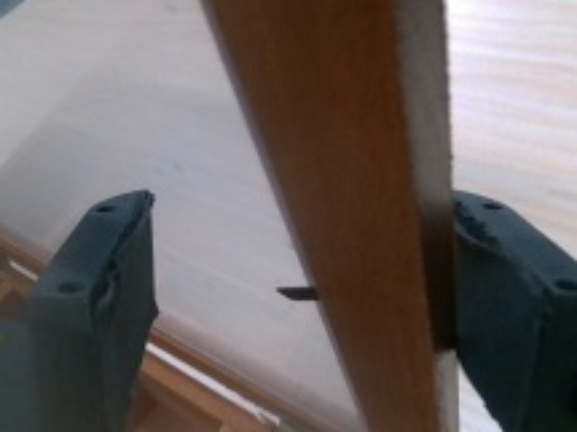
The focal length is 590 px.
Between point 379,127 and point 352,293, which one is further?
point 352,293

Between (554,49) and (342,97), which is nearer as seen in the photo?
(342,97)

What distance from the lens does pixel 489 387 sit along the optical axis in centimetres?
8.5

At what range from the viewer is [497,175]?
300mm

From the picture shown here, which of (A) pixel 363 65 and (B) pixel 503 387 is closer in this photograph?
(A) pixel 363 65

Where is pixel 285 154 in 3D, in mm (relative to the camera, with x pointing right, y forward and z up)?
(0, 61, 7)

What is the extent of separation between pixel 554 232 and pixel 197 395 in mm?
177

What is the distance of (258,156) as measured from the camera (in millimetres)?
65

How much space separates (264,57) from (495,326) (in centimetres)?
5.2

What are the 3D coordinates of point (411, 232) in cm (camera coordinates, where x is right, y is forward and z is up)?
(1.3, 6.1, -0.2)

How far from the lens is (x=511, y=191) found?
29.2 cm

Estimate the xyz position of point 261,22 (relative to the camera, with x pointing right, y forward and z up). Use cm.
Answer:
(-0.2, 4.9, 1.6)

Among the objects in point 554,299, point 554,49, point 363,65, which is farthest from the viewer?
point 554,49

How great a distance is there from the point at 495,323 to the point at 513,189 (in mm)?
228

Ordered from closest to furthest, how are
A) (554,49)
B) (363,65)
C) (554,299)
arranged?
1. (363,65)
2. (554,299)
3. (554,49)

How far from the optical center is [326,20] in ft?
0.15

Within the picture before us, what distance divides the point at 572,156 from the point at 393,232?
0.27 metres

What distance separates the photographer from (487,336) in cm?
8.4

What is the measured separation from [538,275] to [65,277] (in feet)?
0.19

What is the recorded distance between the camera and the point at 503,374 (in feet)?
0.27

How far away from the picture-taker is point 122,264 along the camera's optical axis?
0.248 feet

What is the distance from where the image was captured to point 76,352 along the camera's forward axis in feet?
0.22
